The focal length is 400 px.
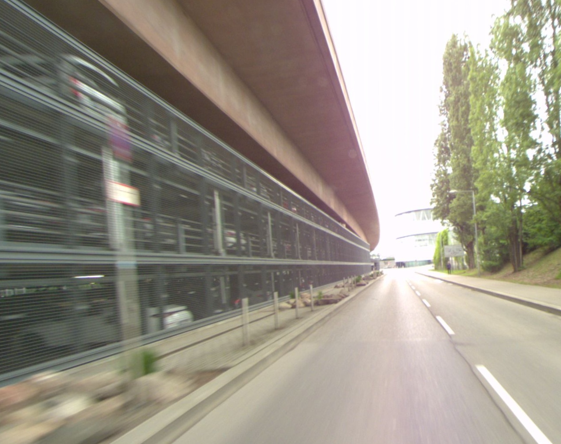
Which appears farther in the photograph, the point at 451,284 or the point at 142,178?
the point at 451,284

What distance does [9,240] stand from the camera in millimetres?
7401

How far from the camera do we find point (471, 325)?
9.24 m

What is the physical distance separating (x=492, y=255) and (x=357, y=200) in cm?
1956

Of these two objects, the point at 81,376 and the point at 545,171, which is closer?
the point at 81,376

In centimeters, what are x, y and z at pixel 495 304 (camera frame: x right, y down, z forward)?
(801, 301, 1330)

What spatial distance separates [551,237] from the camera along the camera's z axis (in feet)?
85.9

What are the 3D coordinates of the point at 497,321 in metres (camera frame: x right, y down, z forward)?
(5.79, 2.62, 9.48)

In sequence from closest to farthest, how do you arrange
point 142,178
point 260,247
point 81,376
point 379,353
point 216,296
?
point 379,353 < point 81,376 < point 142,178 < point 216,296 < point 260,247

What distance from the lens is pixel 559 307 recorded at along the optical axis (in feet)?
31.9

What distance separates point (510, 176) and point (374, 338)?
16721mm

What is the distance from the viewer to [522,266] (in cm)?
2793

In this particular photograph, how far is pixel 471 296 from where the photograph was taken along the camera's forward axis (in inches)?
673

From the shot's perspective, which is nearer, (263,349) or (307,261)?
(263,349)

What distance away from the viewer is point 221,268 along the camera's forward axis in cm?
1364

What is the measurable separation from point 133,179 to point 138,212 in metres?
0.73

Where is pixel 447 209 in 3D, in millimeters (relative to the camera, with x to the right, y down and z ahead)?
(20862, -1833, 47023)

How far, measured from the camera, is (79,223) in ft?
28.8

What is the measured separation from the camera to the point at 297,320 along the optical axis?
1173cm

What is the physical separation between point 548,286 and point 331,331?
45.2 ft

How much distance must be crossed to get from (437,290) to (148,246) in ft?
57.3

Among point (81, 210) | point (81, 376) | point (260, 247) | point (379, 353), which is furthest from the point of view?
point (260, 247)

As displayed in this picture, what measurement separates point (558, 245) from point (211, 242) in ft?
89.4
